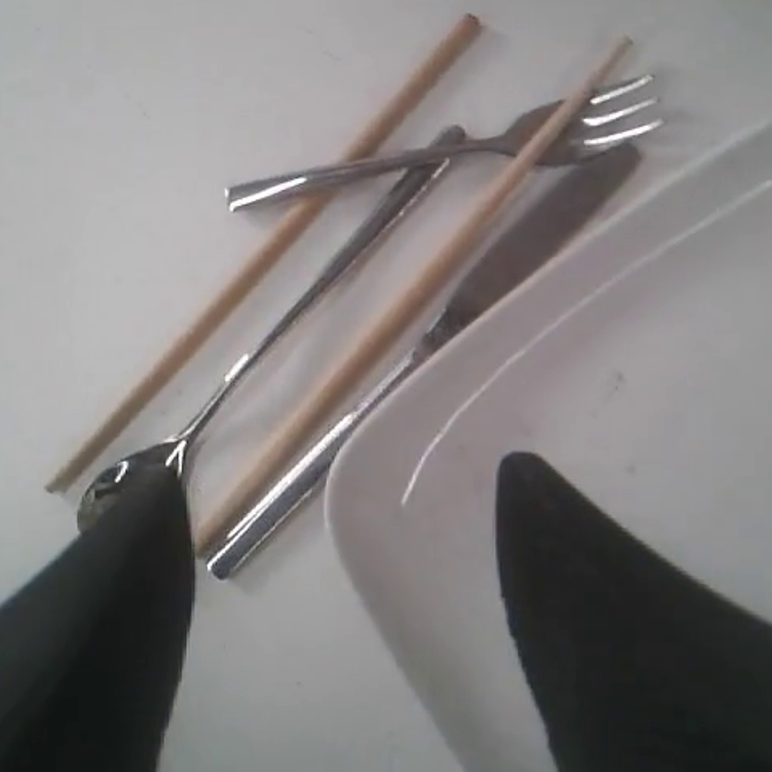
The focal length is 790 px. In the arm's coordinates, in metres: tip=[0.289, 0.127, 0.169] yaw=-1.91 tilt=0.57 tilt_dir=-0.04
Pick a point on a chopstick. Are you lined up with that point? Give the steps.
Chopstick: pixel (291, 435)
Spot straight below the gripper: (404, 534)
Offset right in the picture: about -0.042 m
Offset up in the picture: about 0.034 m
Picture right, in the arm's axes = (cos(yaw), sin(yaw)) = (cos(-1.91), sin(-1.91)) = (-0.333, -0.943)
Picture up, in the arm's axes = (-sin(yaw), cos(yaw)) = (0.943, -0.333)
Move = offset right * picture right + offset up * picture up = -0.042 * (-0.333, -0.943) + 0.034 * (0.943, -0.333) = (0.046, 0.028) m
Goal = tip + move = (0.289, 0.127) + (0.046, 0.028) = (0.335, 0.155) m
Distance to move = sqrt(0.046^2 + 0.028^2) = 0.054 m
Lined up (within 0.02 m)? 0.054 >= 0.02, so no
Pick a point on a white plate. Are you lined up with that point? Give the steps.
White plate: pixel (668, 362)
Spot straight below the gripper: (404, 534)
Offset right in the picture: about 0.090 m
Offset up in the picture: about 0.060 m
Picture right, in the arm's axes = (cos(yaw), sin(yaw)) = (cos(-1.91), sin(-1.91)) = (-0.333, -0.943)
Picture up, in the arm's axes = (-sin(yaw), cos(yaw)) = (0.943, -0.333)
Move = offset right * picture right + offset up * picture up = 0.090 * (-0.333, -0.943) + 0.060 * (0.943, -0.333) = (0.027, -0.105) m
Goal = tip + move = (0.289, 0.127) + (0.027, -0.105) = (0.316, 0.022) m
Distance to move = sqrt(0.027^2 + (-0.105)^2) = 0.108 m
Lined up (within 0.02 m)? 0.108 >= 0.02, so no
